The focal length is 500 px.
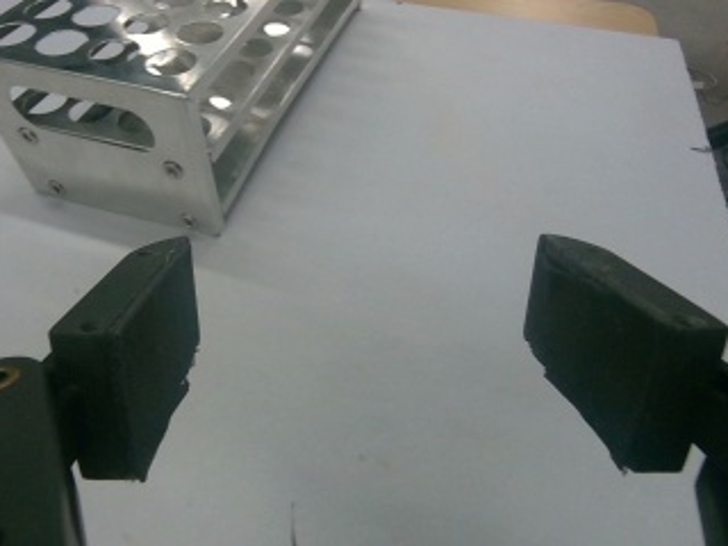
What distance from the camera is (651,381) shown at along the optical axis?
0.076 meters

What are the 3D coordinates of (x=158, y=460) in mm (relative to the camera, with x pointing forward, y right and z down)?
(159, -69, 63)

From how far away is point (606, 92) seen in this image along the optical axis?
31.3cm

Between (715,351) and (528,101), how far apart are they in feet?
0.860

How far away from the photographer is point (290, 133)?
0.893ft

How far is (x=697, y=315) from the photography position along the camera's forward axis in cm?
7.6

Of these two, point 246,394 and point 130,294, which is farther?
point 246,394

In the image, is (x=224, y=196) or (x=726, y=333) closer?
(x=726, y=333)

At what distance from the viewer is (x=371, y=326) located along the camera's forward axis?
0.198m

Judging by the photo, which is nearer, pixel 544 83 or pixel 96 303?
pixel 96 303

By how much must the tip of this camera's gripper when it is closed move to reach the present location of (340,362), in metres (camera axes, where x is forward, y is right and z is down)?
(0.074, -0.010, 0.025)

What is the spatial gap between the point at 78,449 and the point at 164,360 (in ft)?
0.063

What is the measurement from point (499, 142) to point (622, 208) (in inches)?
2.80

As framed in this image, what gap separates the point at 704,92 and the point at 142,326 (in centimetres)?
195.6

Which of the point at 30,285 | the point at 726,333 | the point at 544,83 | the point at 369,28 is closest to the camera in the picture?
the point at 726,333

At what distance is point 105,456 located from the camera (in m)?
0.071

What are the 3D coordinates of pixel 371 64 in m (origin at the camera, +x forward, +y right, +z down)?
(0.322, 0.004, -0.135)

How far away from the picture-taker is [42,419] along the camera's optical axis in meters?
0.057

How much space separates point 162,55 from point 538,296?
160mm

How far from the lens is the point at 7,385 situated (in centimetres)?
6.3

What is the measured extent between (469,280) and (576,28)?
0.254 metres

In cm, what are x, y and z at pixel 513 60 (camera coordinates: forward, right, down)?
(33.4, 9.8, -14.1)

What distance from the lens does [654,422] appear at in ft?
0.255

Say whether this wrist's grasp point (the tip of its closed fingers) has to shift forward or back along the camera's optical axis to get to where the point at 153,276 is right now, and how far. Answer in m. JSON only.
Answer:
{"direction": "back", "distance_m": 0.030}

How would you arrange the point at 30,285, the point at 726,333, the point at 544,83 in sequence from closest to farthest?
the point at 726,333
the point at 30,285
the point at 544,83

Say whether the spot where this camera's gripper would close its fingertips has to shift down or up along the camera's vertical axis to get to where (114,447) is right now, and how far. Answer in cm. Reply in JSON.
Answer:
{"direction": "down", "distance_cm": 1.7}

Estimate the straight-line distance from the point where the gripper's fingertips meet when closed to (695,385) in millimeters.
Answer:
61
